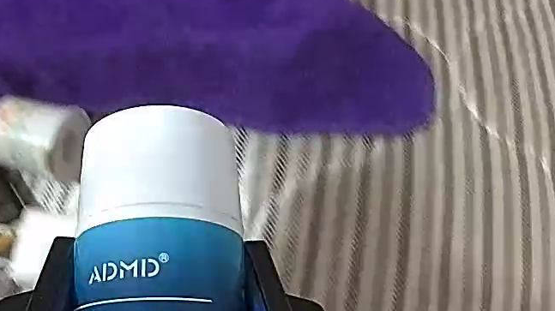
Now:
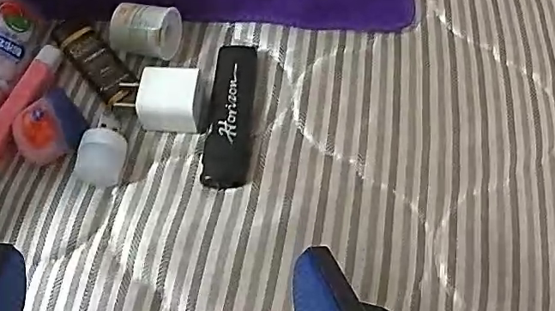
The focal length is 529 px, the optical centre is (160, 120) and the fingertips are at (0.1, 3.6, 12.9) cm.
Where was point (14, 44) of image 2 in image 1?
out of view
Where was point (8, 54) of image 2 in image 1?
out of view
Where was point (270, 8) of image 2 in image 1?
[222, 102]
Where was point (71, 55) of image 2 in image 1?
out of view
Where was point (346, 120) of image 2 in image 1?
[325, 289]
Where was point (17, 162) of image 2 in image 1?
out of view
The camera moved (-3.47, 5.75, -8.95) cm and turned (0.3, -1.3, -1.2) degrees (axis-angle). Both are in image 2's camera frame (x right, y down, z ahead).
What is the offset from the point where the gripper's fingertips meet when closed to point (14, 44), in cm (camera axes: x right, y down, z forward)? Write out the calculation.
Same point in image 1: out of view, so can't triangulate
Depth ≈ 30.4 cm
Right of the camera ≈ -8.7 cm
Down from the camera ≈ -4.5 cm
Offset = (right, down, depth) − fingertips = (-8.7, -4.5, 30.4) − (0.1, 3.6, 12.9) = (-8.8, -8.1, 17.5) cm
Between the fingers? no
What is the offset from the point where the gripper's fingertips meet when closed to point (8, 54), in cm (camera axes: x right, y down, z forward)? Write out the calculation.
Same point in image 1: out of view, so can't triangulate
Depth ≈ 30.1 cm
Right of the camera ≈ -9.0 cm
Down from the camera ≈ -3.9 cm
Offset = (right, down, depth) − fingertips = (-9.0, -3.9, 30.1) − (0.1, 3.6, 12.9) = (-9.1, -7.5, 17.2) cm
Between the fingers? no
